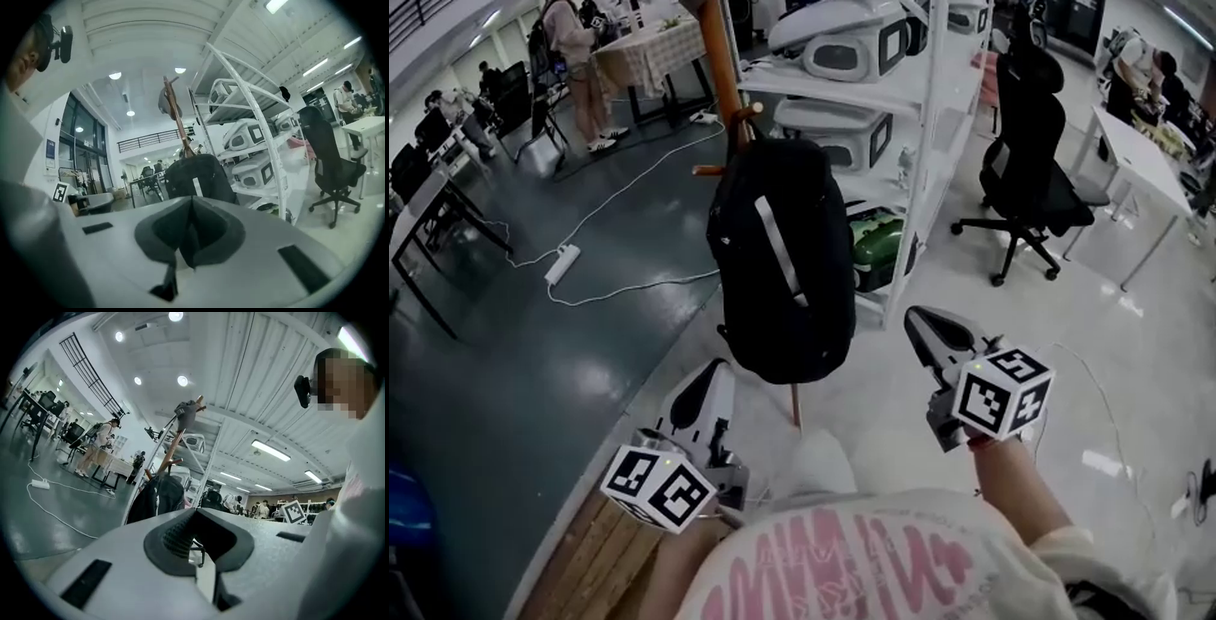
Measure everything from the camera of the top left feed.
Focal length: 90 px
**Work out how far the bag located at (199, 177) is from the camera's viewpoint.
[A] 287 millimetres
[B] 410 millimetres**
[B] 410 millimetres

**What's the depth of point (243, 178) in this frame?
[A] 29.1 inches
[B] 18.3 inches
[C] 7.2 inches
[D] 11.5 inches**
[A] 29.1 inches

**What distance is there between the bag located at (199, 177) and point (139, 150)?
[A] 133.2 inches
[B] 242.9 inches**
[B] 242.9 inches

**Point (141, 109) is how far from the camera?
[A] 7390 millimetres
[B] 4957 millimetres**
[B] 4957 millimetres

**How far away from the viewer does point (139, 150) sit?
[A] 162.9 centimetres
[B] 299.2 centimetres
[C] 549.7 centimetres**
[C] 549.7 centimetres

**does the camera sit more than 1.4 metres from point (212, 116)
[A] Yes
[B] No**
[B] No

